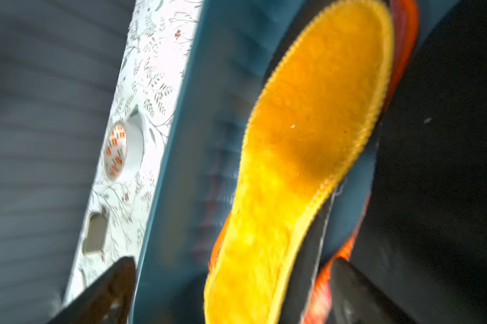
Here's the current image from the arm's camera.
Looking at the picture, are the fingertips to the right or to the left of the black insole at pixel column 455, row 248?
Left.
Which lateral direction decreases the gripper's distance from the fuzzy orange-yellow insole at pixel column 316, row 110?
Right.
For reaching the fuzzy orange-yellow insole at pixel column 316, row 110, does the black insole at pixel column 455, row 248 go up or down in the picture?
Up.
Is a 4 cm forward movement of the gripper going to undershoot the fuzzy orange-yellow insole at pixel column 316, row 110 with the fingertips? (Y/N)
Y.
